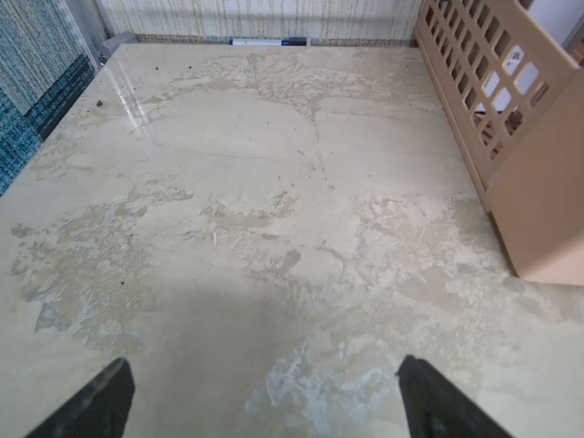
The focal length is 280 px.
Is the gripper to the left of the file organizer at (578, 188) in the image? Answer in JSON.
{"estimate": true}
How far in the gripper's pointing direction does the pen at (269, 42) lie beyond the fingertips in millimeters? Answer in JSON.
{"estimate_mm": 370}
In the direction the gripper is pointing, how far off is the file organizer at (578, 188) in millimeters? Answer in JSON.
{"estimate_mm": 67}
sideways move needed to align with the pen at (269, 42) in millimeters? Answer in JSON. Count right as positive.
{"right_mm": -9}
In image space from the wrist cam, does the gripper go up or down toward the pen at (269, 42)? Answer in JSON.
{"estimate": "up"}
